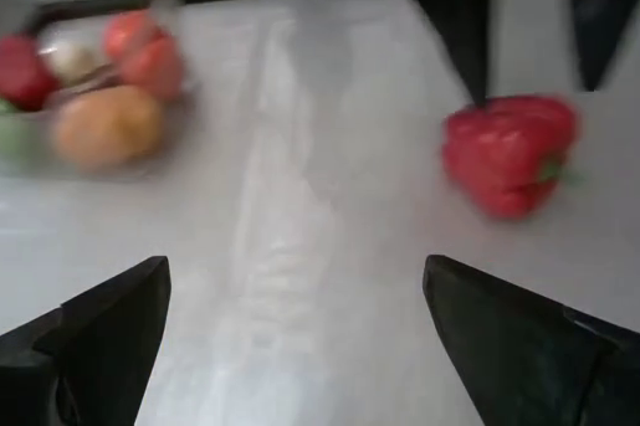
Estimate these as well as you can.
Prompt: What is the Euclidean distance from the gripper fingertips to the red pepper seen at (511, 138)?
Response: 7.3 inches

